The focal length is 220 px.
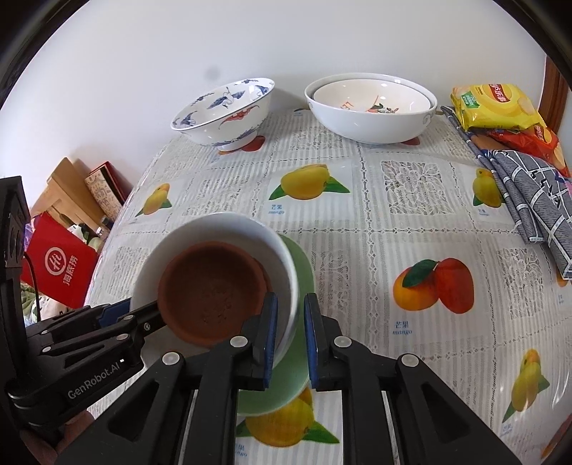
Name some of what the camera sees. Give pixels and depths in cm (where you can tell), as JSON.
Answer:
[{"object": "green plate", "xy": [302, 265]}, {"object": "brown bowl", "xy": [211, 290], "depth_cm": 13.8}, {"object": "white bowl", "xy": [215, 233], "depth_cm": 15.6}, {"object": "red bag", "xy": [59, 265]}]

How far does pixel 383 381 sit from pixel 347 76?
0.422 meters

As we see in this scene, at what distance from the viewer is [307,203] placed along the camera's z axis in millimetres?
236

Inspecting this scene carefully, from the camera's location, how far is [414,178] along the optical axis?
8.83 inches

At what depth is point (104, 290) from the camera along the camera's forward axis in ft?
0.778

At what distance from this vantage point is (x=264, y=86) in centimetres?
30.9

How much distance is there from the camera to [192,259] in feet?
0.464

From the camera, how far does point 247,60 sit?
305 millimetres

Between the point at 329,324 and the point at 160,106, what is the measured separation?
56.3cm

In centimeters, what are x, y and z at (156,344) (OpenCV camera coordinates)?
(-9.2, 6.9, 11.9)

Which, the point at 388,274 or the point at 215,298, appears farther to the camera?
the point at 388,274

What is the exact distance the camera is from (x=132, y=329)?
0.096 metres

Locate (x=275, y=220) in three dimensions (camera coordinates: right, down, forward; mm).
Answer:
(-16, -25, 234)

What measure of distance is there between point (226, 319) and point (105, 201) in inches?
30.92

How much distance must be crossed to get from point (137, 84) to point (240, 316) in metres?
0.566

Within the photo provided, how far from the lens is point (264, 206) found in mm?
244

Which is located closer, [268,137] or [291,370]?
[291,370]

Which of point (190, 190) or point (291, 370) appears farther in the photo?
point (190, 190)
